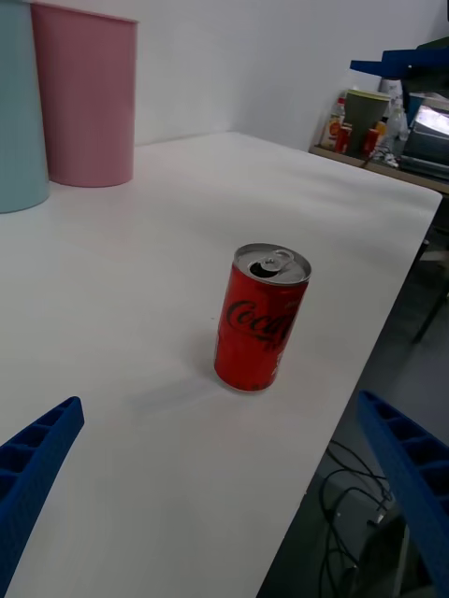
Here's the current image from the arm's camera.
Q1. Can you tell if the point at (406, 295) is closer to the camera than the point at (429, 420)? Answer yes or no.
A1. No.

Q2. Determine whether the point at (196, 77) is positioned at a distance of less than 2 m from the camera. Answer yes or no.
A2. Yes.

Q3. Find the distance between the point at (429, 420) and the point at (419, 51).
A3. Roughly 1.393 m.

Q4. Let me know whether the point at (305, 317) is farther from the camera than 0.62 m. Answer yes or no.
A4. No.

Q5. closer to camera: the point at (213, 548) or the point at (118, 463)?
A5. The point at (213, 548).

